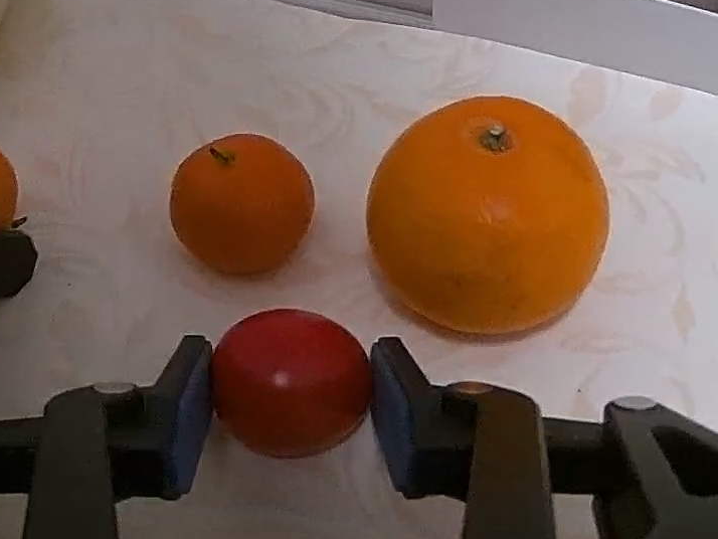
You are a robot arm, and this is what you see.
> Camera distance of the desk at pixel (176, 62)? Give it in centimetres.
Looks like 26.9 centimetres.
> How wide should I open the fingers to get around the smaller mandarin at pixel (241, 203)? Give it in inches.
Best guess: 1.5 inches.
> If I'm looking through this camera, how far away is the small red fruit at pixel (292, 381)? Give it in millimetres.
Depth: 128 millimetres.
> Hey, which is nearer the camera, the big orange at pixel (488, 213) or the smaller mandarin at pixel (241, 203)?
The big orange is closer to the camera.
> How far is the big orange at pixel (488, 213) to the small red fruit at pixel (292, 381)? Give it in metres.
That's roughly 0.056 metres.
